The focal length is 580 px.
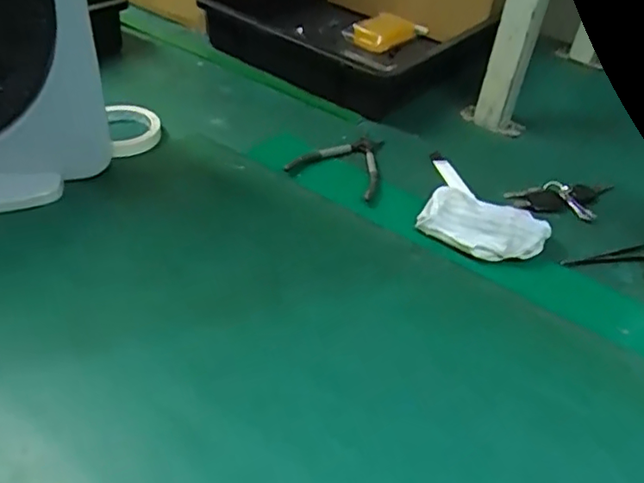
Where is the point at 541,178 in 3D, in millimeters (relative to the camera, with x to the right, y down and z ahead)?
(277, -80, 730)

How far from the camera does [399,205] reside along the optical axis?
645 mm

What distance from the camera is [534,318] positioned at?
21.04 inches

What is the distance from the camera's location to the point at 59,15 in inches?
21.26

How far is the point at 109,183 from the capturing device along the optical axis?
63.4 cm

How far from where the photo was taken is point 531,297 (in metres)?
0.563

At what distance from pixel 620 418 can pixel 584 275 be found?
18.2 cm

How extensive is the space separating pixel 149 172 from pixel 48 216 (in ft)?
0.390

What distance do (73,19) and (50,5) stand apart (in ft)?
0.108

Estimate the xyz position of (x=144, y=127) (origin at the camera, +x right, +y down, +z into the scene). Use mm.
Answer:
(-222, -143, 724)

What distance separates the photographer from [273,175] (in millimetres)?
655

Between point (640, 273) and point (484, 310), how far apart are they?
7.93 inches

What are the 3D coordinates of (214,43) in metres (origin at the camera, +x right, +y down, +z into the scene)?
(-0.177, -0.325, 0.949)

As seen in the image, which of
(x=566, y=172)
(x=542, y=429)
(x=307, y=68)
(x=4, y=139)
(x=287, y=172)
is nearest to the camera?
(x=542, y=429)

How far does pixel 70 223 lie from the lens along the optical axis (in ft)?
1.913

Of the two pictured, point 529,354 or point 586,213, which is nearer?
point 529,354

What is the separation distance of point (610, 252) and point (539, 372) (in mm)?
221

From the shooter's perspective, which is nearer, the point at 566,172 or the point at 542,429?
the point at 542,429

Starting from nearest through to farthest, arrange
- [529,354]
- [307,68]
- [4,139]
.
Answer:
[529,354] → [4,139] → [307,68]

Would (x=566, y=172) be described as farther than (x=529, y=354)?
Yes

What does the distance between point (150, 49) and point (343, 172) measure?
482mm

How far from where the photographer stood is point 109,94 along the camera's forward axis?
73.9 centimetres

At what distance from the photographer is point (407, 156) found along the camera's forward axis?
2.401ft
